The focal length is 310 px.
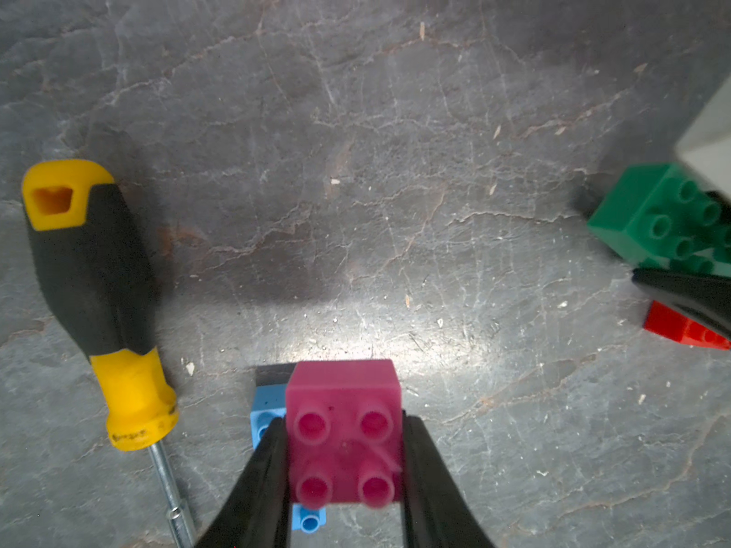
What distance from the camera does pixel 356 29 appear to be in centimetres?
12.5

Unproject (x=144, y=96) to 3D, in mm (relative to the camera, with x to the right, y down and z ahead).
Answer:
(-89, -66, 114)

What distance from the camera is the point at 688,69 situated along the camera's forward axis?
6.37 inches

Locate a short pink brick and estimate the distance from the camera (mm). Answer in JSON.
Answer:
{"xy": [343, 428], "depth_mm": 83}

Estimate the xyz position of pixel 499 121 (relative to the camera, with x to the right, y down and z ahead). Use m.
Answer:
(0.062, -0.067, 0.147)

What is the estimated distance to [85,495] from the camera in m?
0.143

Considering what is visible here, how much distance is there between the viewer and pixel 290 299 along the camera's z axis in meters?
0.144

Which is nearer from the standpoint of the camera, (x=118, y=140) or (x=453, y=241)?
(x=118, y=140)

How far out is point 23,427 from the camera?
0.130 metres

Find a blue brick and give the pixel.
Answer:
(266, 412)

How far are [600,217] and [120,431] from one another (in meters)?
0.231

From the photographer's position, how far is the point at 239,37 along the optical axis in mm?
117

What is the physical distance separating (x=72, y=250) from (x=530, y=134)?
19.3cm

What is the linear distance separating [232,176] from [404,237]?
8.2 centimetres

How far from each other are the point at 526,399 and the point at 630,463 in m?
0.096

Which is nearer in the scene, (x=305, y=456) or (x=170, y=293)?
(x=305, y=456)

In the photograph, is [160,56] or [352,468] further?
[160,56]

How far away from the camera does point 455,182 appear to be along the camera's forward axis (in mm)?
149

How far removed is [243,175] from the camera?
12.8cm
